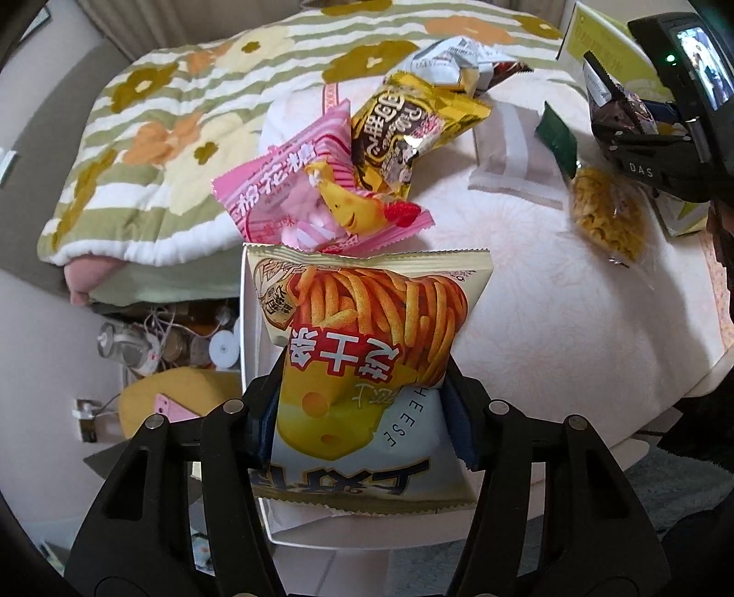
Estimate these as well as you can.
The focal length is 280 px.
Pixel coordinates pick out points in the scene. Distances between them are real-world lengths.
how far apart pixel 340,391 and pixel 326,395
0.4 cm
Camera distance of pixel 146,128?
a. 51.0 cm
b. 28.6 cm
a
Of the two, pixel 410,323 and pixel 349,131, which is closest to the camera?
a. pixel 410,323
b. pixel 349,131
a
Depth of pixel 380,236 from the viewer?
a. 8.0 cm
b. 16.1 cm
b
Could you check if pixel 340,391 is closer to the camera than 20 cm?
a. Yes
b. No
a
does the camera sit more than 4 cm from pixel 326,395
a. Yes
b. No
a
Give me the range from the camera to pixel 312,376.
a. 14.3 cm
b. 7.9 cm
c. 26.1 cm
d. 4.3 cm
b
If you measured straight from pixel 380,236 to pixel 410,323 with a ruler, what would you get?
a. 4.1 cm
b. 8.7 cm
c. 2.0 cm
b
